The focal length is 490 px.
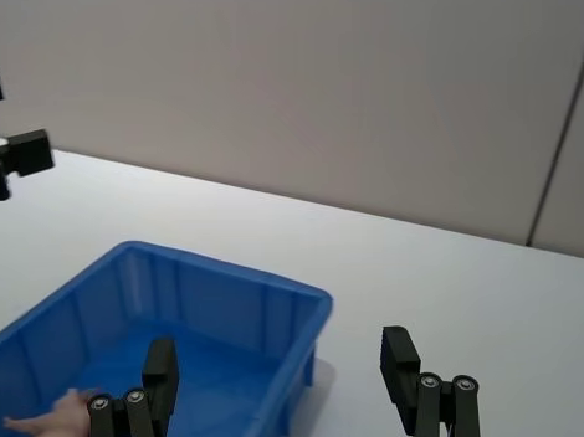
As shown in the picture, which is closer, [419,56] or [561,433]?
[561,433]

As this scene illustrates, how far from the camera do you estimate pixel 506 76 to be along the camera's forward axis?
486 mm

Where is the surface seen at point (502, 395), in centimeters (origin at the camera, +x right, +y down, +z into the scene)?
(15.2, 12.8, 35.9)

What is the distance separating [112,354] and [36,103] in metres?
0.52

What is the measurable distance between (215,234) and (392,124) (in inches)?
9.05

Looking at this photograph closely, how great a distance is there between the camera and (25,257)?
48.3 centimetres

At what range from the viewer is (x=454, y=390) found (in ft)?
0.47

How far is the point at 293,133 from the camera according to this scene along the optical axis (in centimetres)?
59.7

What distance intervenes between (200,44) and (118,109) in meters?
0.17

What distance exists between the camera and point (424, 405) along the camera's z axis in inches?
5.49

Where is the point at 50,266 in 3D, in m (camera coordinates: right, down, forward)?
(-0.241, 0.048, 0.473)

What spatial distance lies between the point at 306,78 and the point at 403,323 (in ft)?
0.97

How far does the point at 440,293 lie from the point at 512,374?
0.335ft

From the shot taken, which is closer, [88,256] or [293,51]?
[88,256]

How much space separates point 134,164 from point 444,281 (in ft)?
1.51

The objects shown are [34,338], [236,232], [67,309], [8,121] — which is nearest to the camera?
[34,338]

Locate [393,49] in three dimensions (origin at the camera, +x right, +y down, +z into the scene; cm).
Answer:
(10.4, -17.6, 51.3)

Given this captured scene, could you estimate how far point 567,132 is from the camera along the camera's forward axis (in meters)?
0.49

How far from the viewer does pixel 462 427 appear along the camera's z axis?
0.428 feet

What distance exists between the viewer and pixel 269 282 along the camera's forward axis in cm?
34.9

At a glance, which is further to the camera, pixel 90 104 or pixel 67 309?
pixel 90 104

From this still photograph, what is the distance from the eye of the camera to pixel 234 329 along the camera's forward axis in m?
0.38

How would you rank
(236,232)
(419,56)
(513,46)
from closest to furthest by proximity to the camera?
(513,46), (419,56), (236,232)
